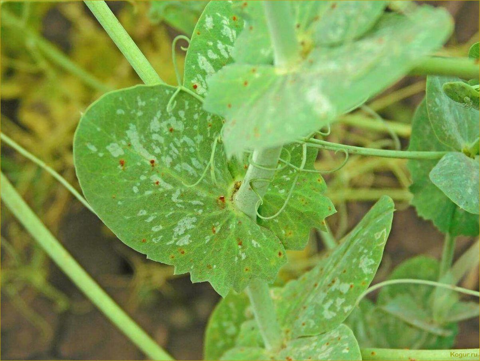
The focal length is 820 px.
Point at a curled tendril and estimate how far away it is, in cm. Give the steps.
Pixel: (290, 190)
Endpoints: (258, 216), (306, 145)
Apparent size = sqrt((306 - 258)^2 + (216 - 145)^2) = 86 px
True size: about 2.3 cm
Depth = focal length * true size / apparent size = 820 * 2.3 / 86 = 21.9 cm
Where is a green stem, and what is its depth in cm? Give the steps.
Pixel: (373, 151)
Endpoints: (299, 139), (445, 154)
Apparent size = sqrt((445 - 299)^2 + (154 - 139)^2) = 147 px
True size: about 4.0 cm
Depth = focal length * true size / apparent size = 820 * 4.0 / 147 = 22.3 cm
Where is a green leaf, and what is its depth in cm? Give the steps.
Pixel: (318, 82)
Endpoints: (225, 126), (449, 26)
Apparent size = sqrt((449 - 225)^2 + (126 - 26)^2) = 245 px
True size: about 5.1 cm
Depth = focal length * true size / apparent size = 820 * 5.1 / 245 = 17.1 cm
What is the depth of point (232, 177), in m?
0.231
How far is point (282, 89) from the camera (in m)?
0.179
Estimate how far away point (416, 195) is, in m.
0.277
